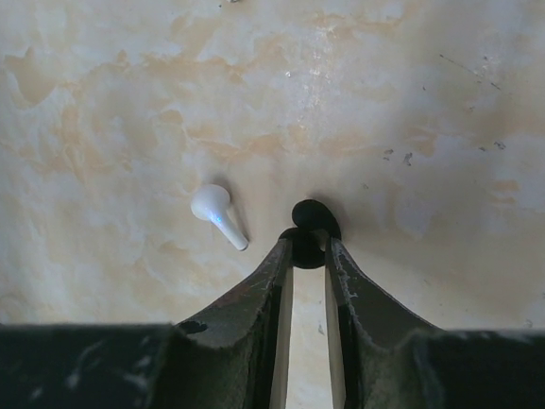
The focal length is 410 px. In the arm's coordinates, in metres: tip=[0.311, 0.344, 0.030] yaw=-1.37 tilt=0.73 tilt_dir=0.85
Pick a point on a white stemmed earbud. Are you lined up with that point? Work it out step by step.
White stemmed earbud: pixel (210, 203)
Where the gripper would land if lowered straight down: (314, 242)
Offset right in the image ≈ -0.047 m
Offset up in the image ≈ 0.008 m
Image right, in the arm's axes = (cos(yaw), sin(yaw)) = (cos(-1.37), sin(-1.37)) = (0.199, -0.980)
Image up, in the arm's axes = (-sin(yaw), cos(yaw)) = (0.980, 0.199)
Move = offset right × image right + offset up × image up = -0.047 × (0.199, -0.980) + 0.008 × (0.980, 0.199) = (-0.002, 0.048) m
Target = tip + move = (0.311, 0.344) + (-0.002, 0.048) = (0.309, 0.392) m
Length of the move = √((-0.002)² + 0.048²) = 0.048 m
Lined up (within 0.02 m)? 0.048 ≥ 0.02, so no
